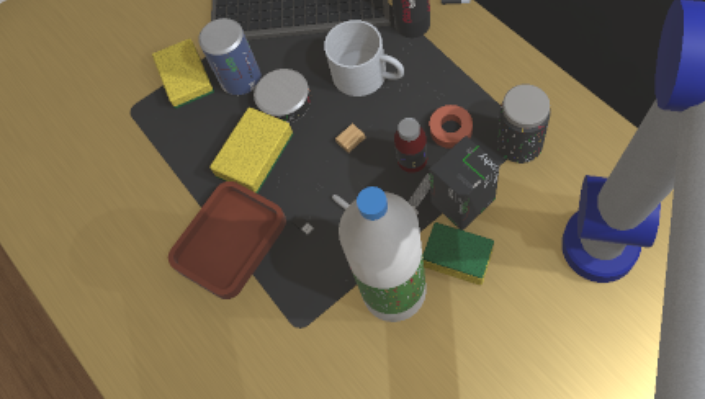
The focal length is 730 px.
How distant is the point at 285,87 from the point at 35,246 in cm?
42.8

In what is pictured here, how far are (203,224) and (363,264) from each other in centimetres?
37.7

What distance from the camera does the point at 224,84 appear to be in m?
1.143

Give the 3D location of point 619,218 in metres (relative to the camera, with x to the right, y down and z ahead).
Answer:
(0.300, 0.021, 0.806)

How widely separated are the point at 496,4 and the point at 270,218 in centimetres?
78.0

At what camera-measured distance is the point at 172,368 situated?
101.5cm

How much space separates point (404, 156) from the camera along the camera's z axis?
103.4 centimetres

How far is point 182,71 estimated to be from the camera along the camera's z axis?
1171 mm

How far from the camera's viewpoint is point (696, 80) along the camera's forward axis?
1.495 ft

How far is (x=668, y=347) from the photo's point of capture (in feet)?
1.599

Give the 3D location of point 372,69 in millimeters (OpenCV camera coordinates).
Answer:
(29, -198, 1089)

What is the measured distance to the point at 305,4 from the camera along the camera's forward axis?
3.977 feet

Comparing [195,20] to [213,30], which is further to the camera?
[195,20]

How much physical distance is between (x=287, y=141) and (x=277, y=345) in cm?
30.3

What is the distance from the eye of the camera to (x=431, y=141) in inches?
43.18
